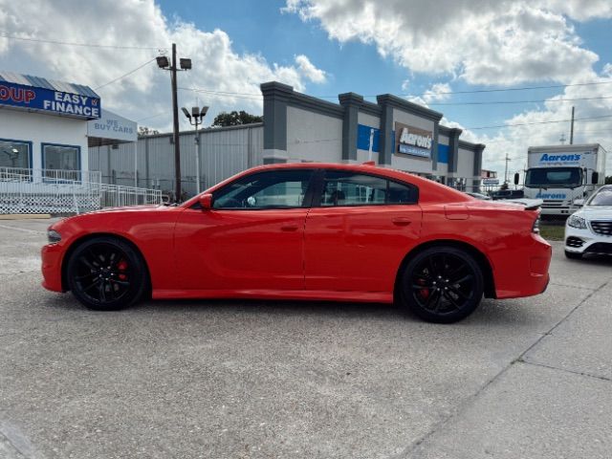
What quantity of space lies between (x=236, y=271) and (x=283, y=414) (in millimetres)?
1976

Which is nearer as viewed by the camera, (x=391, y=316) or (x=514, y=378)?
(x=514, y=378)

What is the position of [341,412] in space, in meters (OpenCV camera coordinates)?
(0.20, 1.03, 2.62)

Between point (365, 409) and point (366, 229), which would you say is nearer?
point (365, 409)

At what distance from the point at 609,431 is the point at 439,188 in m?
2.46

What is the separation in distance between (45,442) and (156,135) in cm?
3712

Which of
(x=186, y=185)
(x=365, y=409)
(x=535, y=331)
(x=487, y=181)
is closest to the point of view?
(x=365, y=409)

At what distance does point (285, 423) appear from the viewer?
2488 mm

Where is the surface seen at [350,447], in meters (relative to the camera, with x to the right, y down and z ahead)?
(0.22, 1.07, 2.29)

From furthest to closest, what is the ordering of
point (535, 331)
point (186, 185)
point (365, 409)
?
1. point (186, 185)
2. point (535, 331)
3. point (365, 409)

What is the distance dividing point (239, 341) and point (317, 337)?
0.65 m

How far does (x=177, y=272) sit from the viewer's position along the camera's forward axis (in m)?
4.43

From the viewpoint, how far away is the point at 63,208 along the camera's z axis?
18.3m

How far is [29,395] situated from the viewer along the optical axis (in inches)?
108

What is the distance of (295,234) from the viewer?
427 centimetres

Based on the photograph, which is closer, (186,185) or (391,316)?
(391,316)

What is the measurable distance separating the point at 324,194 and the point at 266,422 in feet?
7.92

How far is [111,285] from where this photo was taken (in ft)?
14.8

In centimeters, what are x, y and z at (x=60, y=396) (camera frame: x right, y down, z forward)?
(-144, 98, 273)

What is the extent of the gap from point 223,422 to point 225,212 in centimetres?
229

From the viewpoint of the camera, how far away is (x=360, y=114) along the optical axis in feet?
102

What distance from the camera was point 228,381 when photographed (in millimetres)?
2975

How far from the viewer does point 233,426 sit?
245 cm
